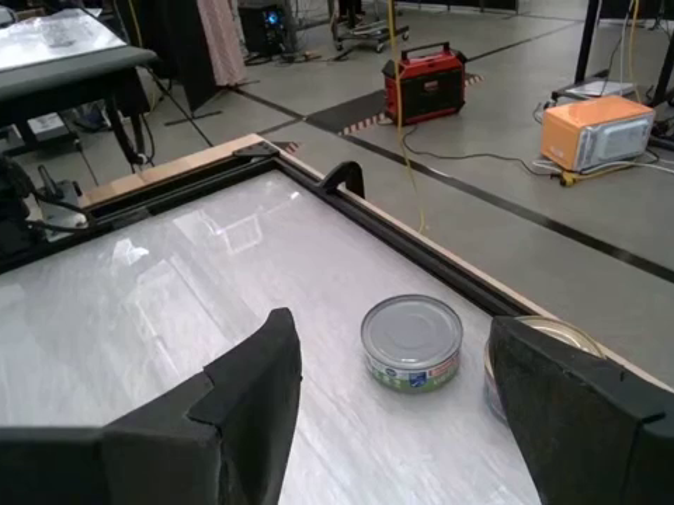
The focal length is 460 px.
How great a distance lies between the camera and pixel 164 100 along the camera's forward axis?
3741mm

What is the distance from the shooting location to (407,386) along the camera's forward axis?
0.371 metres

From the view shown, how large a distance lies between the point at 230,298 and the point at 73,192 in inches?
14.55

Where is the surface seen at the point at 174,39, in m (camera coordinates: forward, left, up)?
(3.283, 1.146, 1.510)

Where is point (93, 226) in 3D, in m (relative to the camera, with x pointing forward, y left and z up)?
(0.645, 0.337, 0.036)

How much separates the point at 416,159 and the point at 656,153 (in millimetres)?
1268

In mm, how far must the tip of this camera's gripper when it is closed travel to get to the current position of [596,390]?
49

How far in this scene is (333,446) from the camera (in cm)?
35.1

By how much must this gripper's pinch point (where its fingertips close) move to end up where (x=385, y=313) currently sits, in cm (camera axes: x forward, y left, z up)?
(30.0, -2.9, -3.6)

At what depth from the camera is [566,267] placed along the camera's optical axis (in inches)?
67.56

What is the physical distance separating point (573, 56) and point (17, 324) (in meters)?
4.380

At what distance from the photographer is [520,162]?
2.431 metres

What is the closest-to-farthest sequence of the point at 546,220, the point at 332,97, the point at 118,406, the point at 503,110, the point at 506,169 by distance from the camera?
the point at 118,406 → the point at 546,220 → the point at 506,169 → the point at 503,110 → the point at 332,97

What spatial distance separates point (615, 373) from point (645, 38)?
4.464m

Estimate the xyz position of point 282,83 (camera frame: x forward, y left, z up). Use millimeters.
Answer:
(4060, 471, 1492)

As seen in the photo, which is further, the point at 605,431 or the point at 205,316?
the point at 205,316

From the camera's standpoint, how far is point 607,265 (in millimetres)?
1696

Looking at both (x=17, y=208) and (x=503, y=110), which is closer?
(x=17, y=208)

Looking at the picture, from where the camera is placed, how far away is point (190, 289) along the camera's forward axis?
534mm

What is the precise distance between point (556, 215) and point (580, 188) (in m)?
0.290

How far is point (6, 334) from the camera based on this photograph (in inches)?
20.12

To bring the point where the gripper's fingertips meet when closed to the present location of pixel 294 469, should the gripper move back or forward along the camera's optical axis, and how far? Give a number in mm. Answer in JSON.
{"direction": "forward", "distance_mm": 231}

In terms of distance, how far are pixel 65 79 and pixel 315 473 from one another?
0.830 metres

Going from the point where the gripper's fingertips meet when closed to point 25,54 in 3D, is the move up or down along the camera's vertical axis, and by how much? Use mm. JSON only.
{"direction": "up", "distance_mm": 407}

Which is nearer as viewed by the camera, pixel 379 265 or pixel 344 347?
pixel 344 347

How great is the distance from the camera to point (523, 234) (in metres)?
1.911

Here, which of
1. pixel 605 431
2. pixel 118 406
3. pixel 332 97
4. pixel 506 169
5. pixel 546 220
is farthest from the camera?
pixel 332 97
